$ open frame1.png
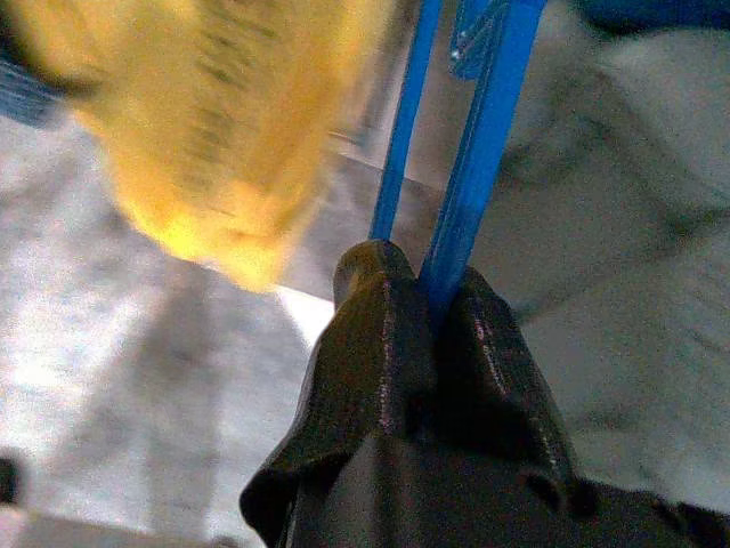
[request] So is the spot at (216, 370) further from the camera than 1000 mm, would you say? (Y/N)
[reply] N
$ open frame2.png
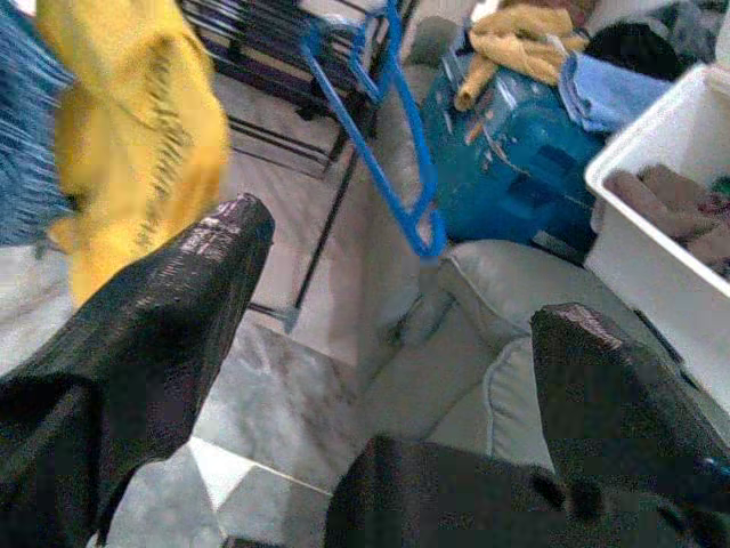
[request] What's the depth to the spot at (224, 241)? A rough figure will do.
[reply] Its depth is about 76 mm.
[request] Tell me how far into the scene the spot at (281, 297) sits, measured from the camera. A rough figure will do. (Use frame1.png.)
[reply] It's 766 mm away.
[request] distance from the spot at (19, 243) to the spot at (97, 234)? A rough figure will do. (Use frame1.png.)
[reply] About 110 mm, straight-line.
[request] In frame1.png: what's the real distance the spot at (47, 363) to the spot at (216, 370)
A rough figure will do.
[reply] approx 237 mm
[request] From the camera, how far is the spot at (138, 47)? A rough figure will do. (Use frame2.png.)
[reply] Looks like 305 mm.
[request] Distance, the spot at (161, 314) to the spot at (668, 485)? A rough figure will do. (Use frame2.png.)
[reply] Approximately 72 mm.
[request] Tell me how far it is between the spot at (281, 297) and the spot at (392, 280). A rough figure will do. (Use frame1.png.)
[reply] Around 709 mm, point to point.
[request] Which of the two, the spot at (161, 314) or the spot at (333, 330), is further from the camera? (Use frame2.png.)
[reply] the spot at (333, 330)
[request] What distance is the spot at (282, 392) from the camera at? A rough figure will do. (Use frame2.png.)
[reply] 915 mm from the camera.
